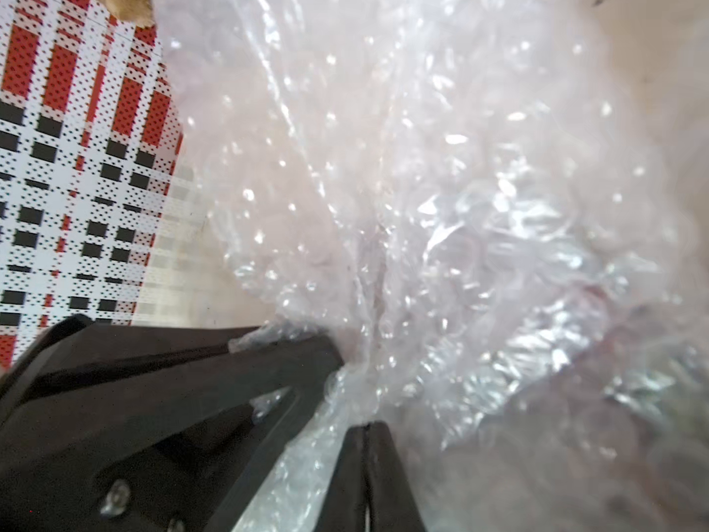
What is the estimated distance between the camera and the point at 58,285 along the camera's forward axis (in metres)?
0.48

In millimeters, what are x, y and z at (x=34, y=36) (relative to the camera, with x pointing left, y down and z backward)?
(363, -243, -384)

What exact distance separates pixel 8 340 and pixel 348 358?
1.970ft

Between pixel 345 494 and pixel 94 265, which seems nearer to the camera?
pixel 345 494

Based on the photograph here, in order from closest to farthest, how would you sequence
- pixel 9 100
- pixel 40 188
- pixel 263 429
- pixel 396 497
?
pixel 396 497 → pixel 263 429 → pixel 9 100 → pixel 40 188

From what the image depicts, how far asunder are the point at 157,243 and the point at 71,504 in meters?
0.45

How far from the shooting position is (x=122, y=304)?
53.4 centimetres

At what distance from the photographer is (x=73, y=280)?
19.25 inches

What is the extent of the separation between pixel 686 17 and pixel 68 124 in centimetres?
57.4

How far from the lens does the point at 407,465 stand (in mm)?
97

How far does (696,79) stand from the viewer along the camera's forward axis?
0.227 ft

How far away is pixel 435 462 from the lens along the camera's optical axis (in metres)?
0.09

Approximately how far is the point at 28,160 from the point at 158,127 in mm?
150

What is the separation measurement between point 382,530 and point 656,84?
10.5cm

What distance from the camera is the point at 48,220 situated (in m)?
0.45

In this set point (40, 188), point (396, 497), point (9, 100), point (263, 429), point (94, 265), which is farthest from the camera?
point (94, 265)

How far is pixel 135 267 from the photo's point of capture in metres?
0.53

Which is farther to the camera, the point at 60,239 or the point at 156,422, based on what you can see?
the point at 60,239

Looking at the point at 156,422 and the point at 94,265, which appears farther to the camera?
the point at 94,265

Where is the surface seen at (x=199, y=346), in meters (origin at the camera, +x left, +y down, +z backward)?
(0.048, 0.023, -0.104)

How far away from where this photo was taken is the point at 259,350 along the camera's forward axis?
0.10 metres

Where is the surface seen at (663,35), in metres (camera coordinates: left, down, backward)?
(-0.070, -0.049, -0.074)

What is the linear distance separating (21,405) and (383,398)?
9.5 cm
